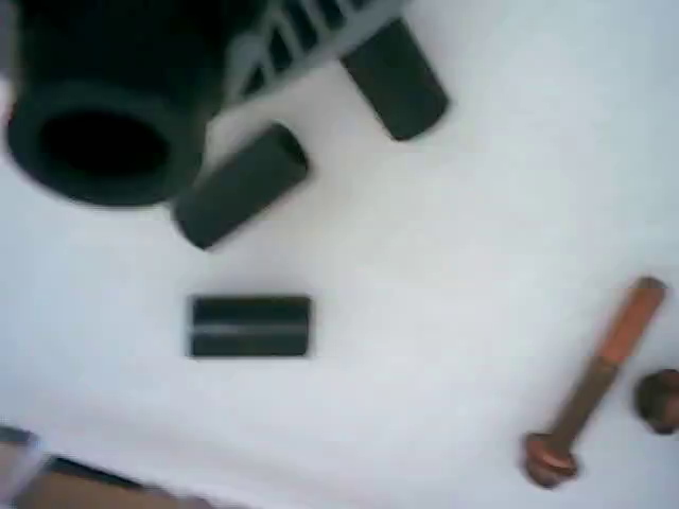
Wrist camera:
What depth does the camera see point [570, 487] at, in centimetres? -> 21.6 cm or so.
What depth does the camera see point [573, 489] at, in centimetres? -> 21.6 cm or so.
